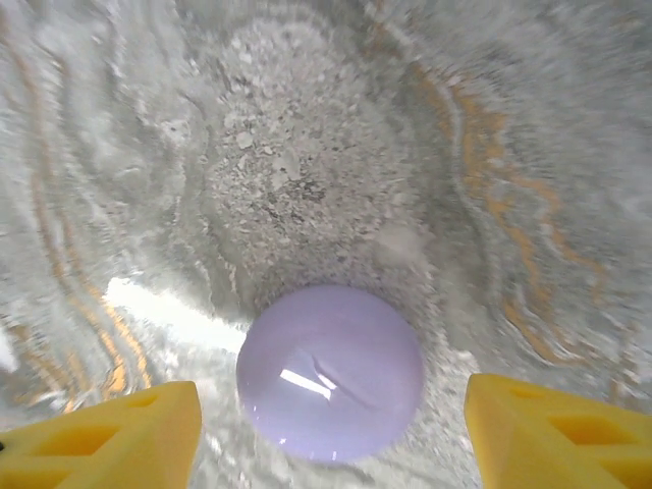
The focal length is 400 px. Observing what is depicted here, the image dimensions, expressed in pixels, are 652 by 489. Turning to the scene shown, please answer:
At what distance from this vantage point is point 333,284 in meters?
0.111

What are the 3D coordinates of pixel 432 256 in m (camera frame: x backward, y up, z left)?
(-0.107, -0.003, -0.028)

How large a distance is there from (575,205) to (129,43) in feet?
0.384

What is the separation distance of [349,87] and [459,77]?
1.02 inches

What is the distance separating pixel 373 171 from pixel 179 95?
5.1cm

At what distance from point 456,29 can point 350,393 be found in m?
0.089

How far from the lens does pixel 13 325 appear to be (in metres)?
0.119

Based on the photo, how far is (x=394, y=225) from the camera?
10.5 centimetres

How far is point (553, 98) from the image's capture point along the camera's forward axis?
0.094m

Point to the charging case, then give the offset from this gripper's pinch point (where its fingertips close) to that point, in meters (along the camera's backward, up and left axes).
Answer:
[328, 372], offset (-0.002, 0.005, 0.001)

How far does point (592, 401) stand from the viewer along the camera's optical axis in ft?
0.240

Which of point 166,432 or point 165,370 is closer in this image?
point 166,432

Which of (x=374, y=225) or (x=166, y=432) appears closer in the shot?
(x=166, y=432)

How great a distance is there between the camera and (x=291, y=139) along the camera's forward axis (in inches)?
3.90

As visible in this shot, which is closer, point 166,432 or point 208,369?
point 166,432

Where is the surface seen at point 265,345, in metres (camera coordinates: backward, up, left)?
(-0.099, -0.025, 0.015)

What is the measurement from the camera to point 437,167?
0.100m

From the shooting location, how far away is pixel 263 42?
0.304 feet
